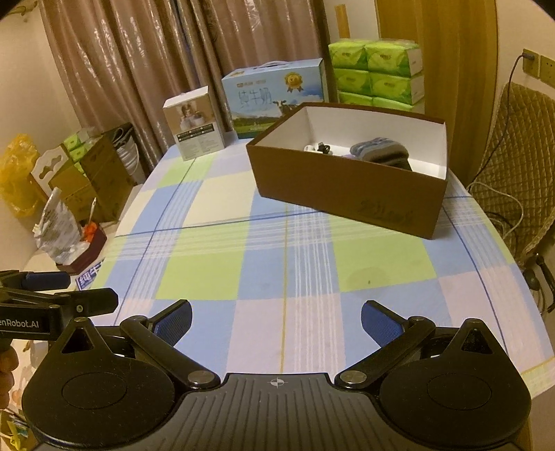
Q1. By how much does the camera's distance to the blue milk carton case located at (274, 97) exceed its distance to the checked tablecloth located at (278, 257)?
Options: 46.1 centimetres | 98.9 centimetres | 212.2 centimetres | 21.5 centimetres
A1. 21.5 centimetres

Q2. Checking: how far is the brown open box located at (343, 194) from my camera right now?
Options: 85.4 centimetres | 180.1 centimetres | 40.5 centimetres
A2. 40.5 centimetres

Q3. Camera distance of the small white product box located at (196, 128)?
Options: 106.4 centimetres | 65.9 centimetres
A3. 65.9 centimetres

